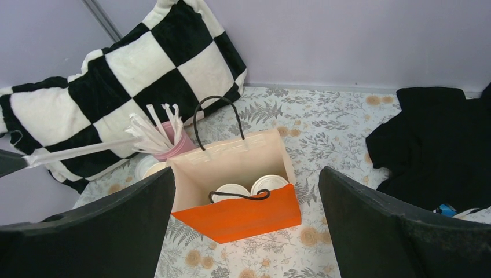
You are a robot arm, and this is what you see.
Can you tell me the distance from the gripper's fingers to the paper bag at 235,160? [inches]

14.6 in.

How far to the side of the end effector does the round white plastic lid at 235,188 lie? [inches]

Left: 1.0 in.

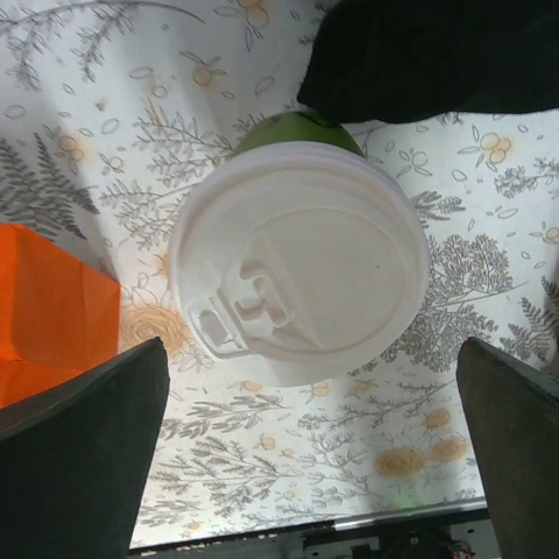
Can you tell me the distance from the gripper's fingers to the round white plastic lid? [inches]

1.2 in.

